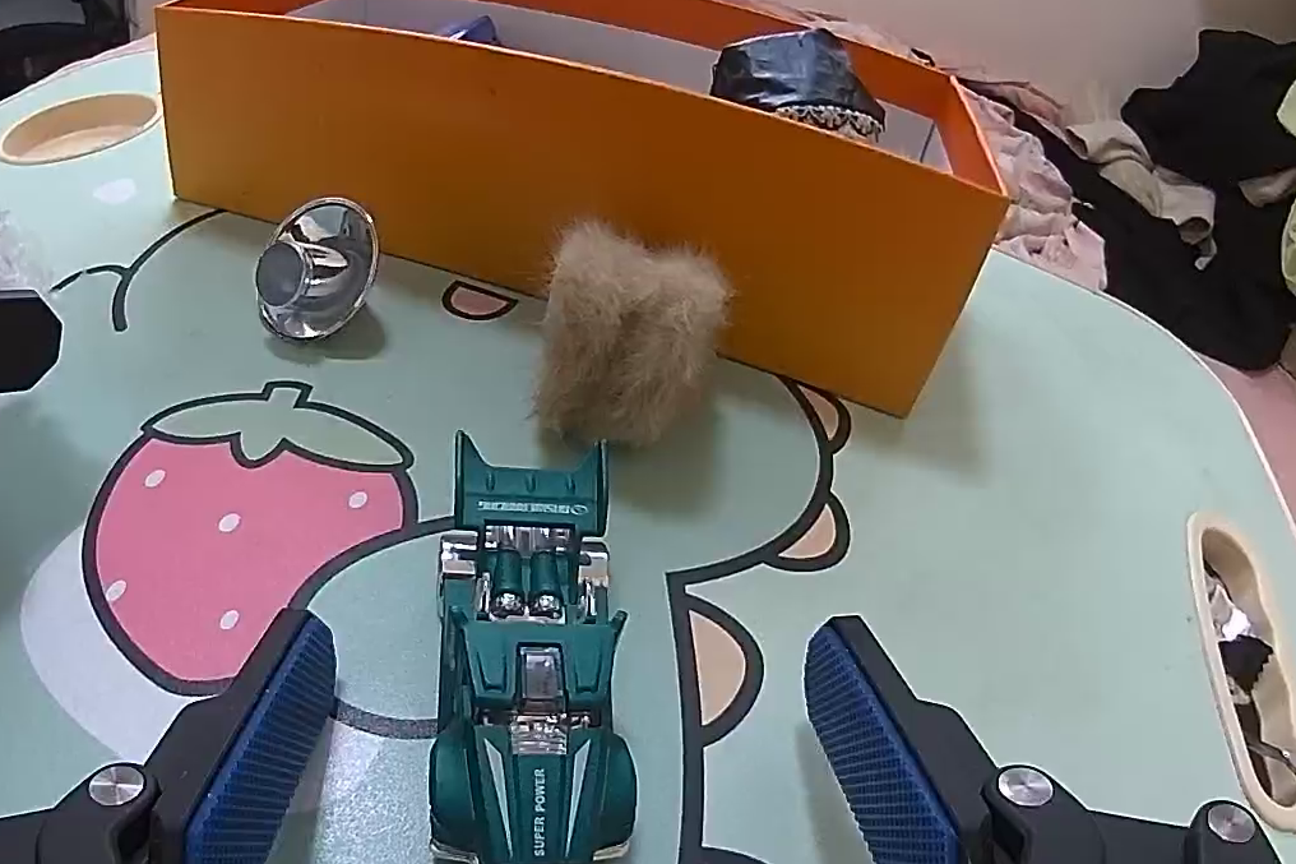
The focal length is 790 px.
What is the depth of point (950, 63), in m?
1.168
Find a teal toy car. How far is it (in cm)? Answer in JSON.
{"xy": [531, 771], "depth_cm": 9.5}
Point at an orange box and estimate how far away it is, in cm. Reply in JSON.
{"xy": [850, 246], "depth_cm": 16.9}
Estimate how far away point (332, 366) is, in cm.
17.9
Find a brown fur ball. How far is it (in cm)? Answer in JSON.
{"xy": [630, 327], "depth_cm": 14.3}
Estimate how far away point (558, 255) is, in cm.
14.9
